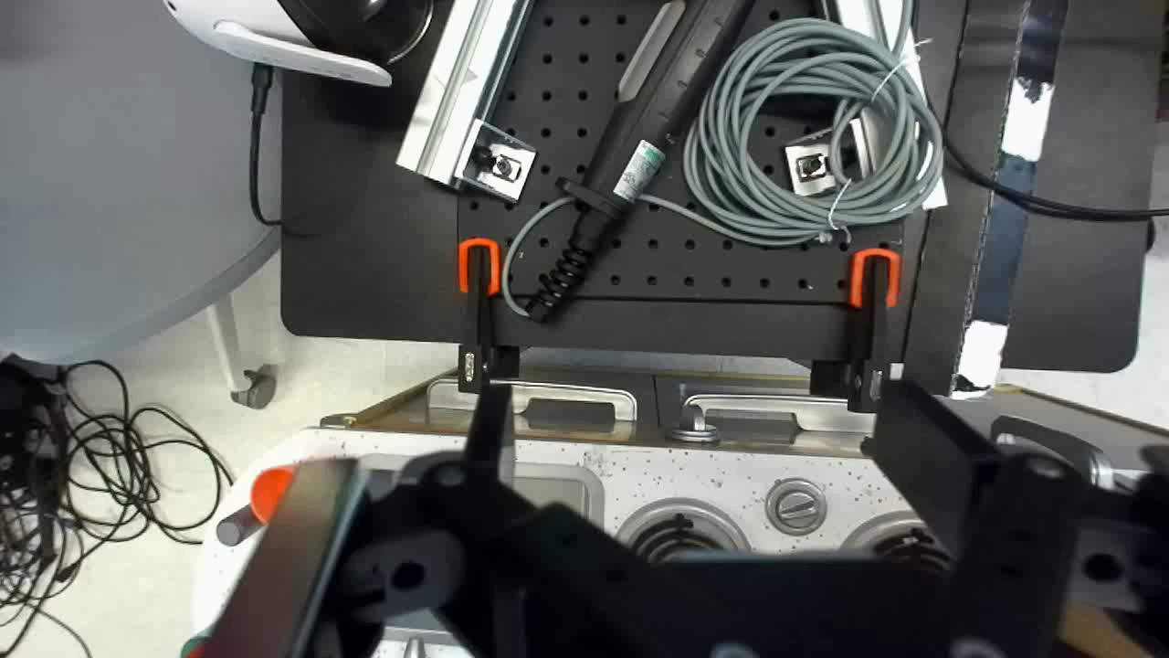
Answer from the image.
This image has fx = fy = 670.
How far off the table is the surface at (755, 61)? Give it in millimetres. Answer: 46 mm.
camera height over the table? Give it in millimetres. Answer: 477 mm.
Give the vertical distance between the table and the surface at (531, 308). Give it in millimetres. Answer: 16 mm.
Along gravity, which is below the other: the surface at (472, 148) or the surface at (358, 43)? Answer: The surface at (472, 148).
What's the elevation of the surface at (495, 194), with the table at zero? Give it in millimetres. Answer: 17 mm.
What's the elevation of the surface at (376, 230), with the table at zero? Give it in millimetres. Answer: 0 mm.
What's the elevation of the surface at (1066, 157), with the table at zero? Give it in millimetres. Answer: 0 mm.
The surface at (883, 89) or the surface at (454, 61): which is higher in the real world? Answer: The surface at (883, 89).
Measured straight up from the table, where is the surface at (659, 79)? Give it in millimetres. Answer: 43 mm.
